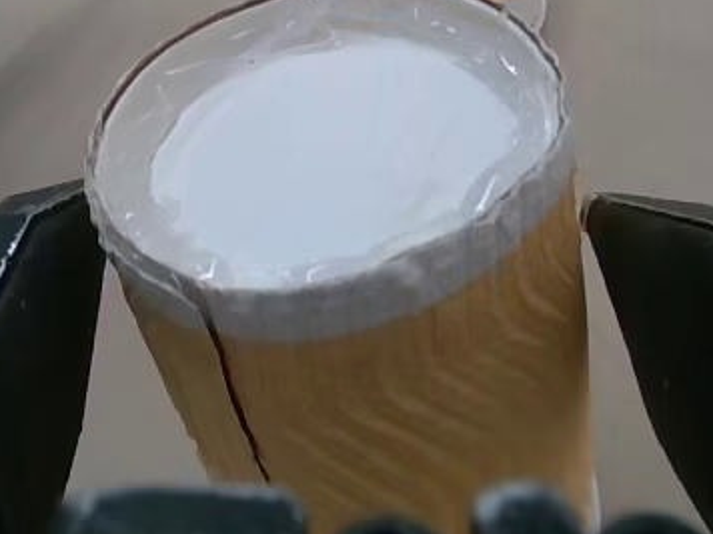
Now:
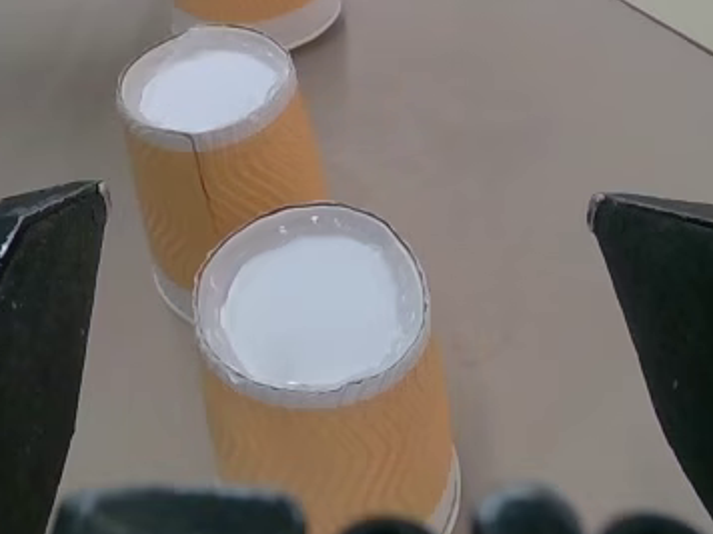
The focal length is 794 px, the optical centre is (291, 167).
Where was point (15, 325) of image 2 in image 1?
on the gripper
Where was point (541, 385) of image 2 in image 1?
out of view
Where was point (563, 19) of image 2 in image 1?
out of view
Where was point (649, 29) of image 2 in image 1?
out of view
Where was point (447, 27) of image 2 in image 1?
out of view
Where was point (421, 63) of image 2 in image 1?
out of view
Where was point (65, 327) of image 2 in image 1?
on the gripper
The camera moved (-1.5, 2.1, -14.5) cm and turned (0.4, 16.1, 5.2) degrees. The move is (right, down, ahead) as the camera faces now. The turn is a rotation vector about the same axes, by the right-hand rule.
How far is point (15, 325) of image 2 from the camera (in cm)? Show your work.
Same point in image 1: it moves with the camera, so can't triangulate
Estimated depth ≈ 7.0 cm
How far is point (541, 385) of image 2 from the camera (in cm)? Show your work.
Same point in image 1: out of view, so can't triangulate
Estimated depth ≈ 24.2 cm
